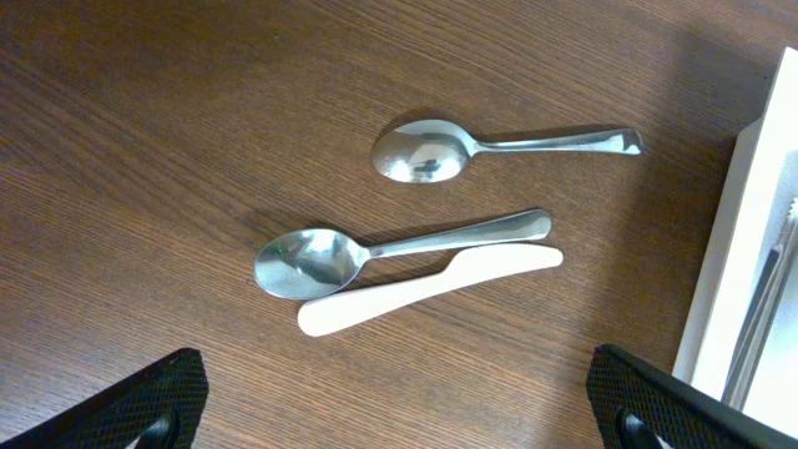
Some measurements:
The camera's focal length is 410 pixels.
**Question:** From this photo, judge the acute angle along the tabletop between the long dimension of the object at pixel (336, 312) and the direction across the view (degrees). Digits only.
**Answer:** 16

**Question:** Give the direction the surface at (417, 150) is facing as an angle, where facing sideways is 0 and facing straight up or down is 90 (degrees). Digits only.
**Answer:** 78

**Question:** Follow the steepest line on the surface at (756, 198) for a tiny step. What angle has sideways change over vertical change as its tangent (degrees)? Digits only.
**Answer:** 83

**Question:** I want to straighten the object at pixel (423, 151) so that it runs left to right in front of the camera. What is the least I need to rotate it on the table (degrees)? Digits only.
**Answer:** 1

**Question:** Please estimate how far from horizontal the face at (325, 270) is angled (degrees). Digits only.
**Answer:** 25

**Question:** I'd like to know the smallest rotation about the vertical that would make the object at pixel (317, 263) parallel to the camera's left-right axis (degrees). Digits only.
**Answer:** 6

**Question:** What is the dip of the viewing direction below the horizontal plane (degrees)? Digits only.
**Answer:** 81

